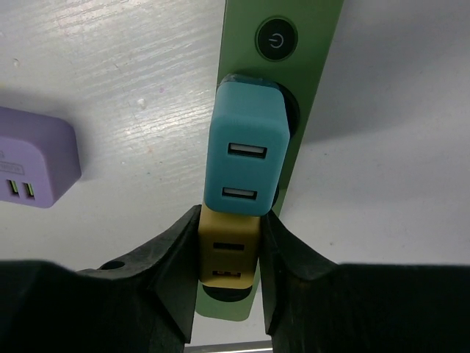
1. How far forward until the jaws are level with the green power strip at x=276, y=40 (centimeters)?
3.5 centimeters
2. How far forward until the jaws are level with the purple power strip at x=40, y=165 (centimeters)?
2.4 centimeters
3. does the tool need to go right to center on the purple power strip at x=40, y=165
No
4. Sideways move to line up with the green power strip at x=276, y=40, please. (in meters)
Right 0.020 meters
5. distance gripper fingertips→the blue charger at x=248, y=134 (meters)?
0.062 meters
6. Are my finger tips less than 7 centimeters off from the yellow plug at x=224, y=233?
Yes
